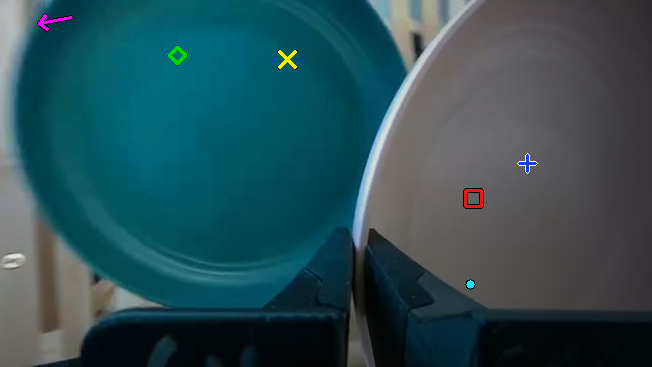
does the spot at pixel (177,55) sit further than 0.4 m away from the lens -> No
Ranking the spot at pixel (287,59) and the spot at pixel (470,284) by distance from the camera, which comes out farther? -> The spot at pixel (287,59)
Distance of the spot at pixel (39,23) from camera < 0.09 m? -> No
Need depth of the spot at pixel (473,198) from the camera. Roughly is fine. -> About 0.12 m
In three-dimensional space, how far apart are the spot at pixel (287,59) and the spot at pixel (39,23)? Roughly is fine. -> About 0.12 m
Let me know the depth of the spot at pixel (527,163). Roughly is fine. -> About 0.13 m
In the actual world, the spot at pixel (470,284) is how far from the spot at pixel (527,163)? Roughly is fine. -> About 0.05 m
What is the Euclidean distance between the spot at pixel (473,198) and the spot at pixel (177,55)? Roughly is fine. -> About 0.17 m
